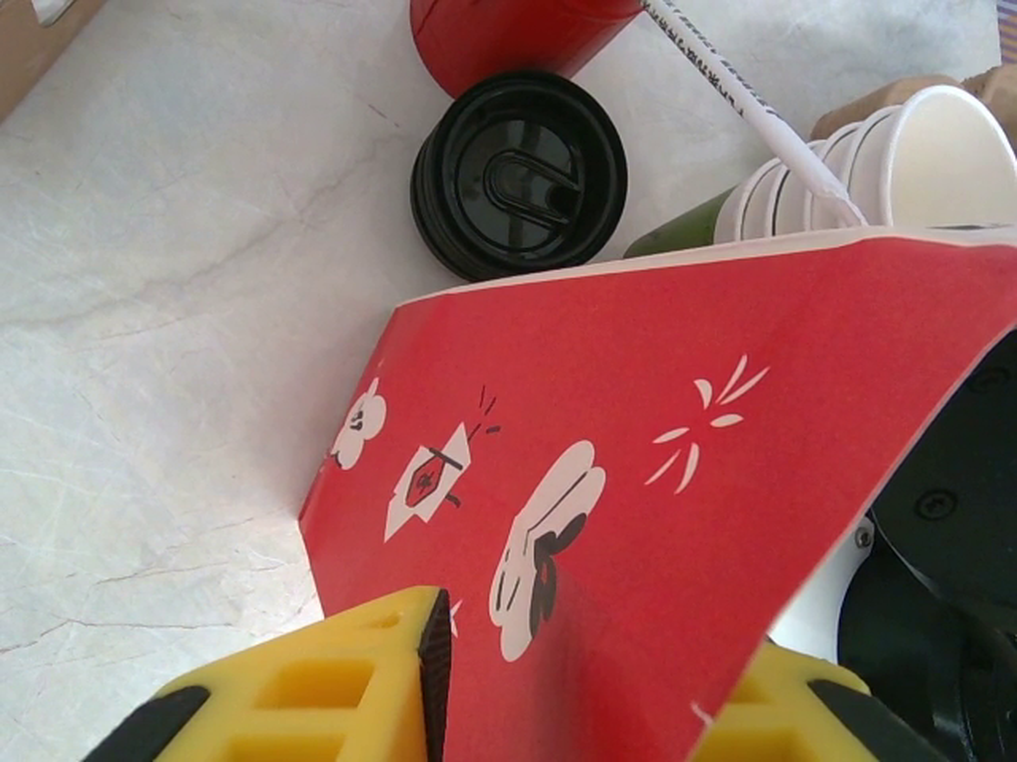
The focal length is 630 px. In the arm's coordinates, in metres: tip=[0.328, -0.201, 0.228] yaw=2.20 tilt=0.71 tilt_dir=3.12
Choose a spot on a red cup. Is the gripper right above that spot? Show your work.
Red cup: pixel (471, 40)
Going straight down, the gripper lands at: (287, 500)
Gap right in the image: about 0.066 m
Gap up in the image: about 0.207 m
Image right, in the arm's axes = (cos(yaw), sin(yaw)) = (cos(2.20), sin(2.20)) = (-0.589, 0.808)
Image up, in the arm's axes = (-sin(yaw), cos(yaw)) = (-0.808, -0.589)
Move = gap right * image right + gap up * image up = 0.066 * (-0.589, 0.808) + 0.207 * (-0.808, -0.589) = (-0.206, -0.069) m
Goal = tip + move = (0.328, -0.201) + (-0.206, -0.069) = (0.122, -0.270) m
Distance to move = sqrt((-0.206)^2 + (-0.069)^2) = 0.217 m
Lined up (within 0.02 m)? 0.217 >= 0.02, so no
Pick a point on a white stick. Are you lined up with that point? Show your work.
White stick: pixel (736, 91)
Going straight down, the gripper lands at: (287, 500)
Gap right in the image: about 0.091 m
Gap up in the image: about 0.124 m
Image right, in the arm's axes = (cos(yaw), sin(yaw)) = (cos(2.20), sin(2.20)) = (-0.589, 0.808)
Image up, in the arm's axes = (-sin(yaw), cos(yaw)) = (-0.808, -0.589)
Move = gap right * image right + gap up * image up = 0.091 * (-0.589, 0.808) + 0.124 * (-0.808, -0.589) = (-0.154, 0.000) m
Goal = tip + move = (0.328, -0.201) + (-0.154, 0.000) = (0.174, -0.201) m
Distance to move = sqrt((-0.154)^2 + 0.000^2) = 0.154 m
Lined up (within 0.02 m)? 0.154 >= 0.02, so no
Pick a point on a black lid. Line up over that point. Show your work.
Black lid: pixel (520, 175)
Going straight down, the gripper lands at: (287, 500)
Gap right in the image: about 0.092 m
Gap up in the image: about 0.149 m
Image right, in the arm's axes = (cos(yaw), sin(yaw)) = (cos(2.20), sin(2.20)) = (-0.589, 0.808)
Image up, in the arm's axes = (-sin(yaw), cos(yaw)) = (-0.808, -0.589)
Move = gap right * image right + gap up * image up = 0.092 * (-0.589, 0.808) + 0.149 * (-0.808, -0.589) = (-0.175, -0.013) m
Goal = tip + move = (0.328, -0.201) + (-0.175, -0.013) = (0.153, -0.214) m
Distance to move = sqrt((-0.175)^2 + (-0.013)^2) = 0.175 m
Lined up already (within 0.02 m)? 0.175 >= 0.02, so no
